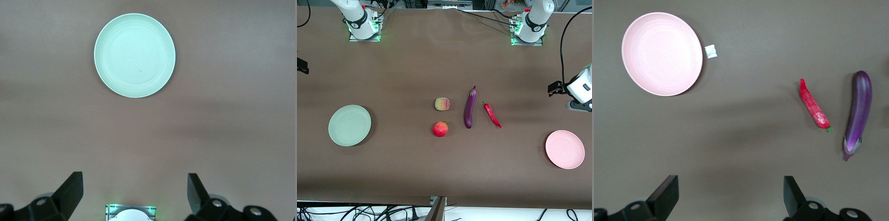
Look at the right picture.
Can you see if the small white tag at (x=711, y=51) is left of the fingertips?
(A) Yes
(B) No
A

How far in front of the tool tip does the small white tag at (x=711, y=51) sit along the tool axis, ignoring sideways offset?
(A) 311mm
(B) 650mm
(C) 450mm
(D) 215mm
A

